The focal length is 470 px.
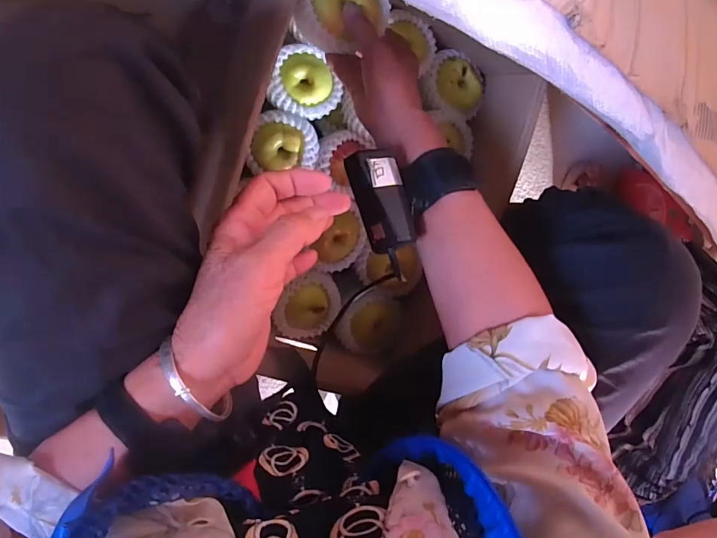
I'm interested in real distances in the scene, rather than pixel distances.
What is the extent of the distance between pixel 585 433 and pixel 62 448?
11.66 inches

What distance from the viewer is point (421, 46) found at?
449 mm

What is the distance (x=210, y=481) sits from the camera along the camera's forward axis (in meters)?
0.191

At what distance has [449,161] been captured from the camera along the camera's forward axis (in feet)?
1.058

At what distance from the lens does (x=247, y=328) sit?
0.214 metres

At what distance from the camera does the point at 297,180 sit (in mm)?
266

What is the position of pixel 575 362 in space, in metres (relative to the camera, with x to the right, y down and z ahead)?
(0.135, 0.052, 0.258)

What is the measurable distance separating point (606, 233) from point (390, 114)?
0.611ft

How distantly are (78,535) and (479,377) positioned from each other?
0.748 feet

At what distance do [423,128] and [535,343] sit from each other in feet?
0.565

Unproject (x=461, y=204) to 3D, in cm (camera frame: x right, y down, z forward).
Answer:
(7.2, -4.5, 31.5)

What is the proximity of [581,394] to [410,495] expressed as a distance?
116 mm

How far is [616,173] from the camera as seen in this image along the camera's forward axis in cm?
76.6

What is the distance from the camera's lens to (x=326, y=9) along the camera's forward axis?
1.188ft

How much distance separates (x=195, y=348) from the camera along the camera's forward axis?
8.10 inches

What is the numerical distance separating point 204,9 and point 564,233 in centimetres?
48.1

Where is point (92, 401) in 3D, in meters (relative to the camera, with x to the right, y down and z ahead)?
(-0.134, 0.067, 0.202)

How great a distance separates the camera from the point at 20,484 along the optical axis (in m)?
0.183
